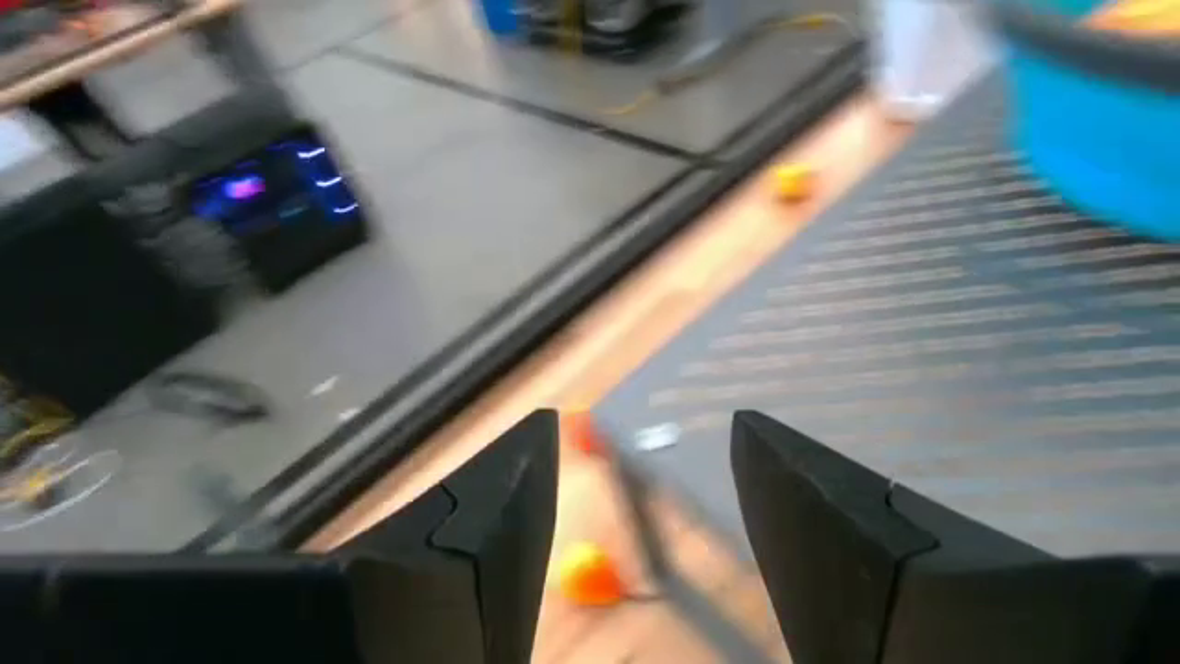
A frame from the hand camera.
the small orange-yellow toy fruit at (587, 574) measured width - 31 millimetres
